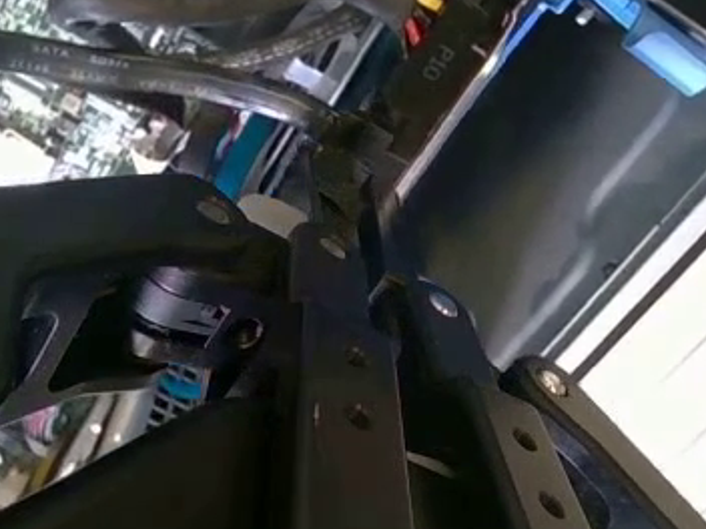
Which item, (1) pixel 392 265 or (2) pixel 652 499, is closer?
(2) pixel 652 499

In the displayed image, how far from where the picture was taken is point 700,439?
15.86 inches

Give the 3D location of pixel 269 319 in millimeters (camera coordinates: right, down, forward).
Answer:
(-11, 7, 104)

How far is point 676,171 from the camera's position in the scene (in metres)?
0.172

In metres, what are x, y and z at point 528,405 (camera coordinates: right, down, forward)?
(0.022, 0.017, 0.100)

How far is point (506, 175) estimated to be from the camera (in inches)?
9.60

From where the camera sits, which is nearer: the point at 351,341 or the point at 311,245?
the point at 351,341

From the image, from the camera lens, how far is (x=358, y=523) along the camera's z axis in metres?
0.071

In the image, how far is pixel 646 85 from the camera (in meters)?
0.201

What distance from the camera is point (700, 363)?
0.379 metres

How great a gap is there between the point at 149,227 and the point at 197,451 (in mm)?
32

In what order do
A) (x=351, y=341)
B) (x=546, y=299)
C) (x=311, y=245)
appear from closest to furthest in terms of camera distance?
1. (x=351, y=341)
2. (x=311, y=245)
3. (x=546, y=299)

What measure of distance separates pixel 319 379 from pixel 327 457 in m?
0.012

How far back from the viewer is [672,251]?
0.159m

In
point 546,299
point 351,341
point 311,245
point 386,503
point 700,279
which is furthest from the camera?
point 700,279

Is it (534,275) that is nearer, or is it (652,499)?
(652,499)

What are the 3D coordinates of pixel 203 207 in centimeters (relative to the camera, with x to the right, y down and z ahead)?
(-2.1, -0.8, 10.9)

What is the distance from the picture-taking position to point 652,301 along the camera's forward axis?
0.538 feet

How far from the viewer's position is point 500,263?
0.221m

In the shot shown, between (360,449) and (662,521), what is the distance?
43mm

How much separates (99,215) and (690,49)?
11.0 centimetres

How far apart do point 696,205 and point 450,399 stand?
8.2 cm

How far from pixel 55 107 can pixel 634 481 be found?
25.5 cm
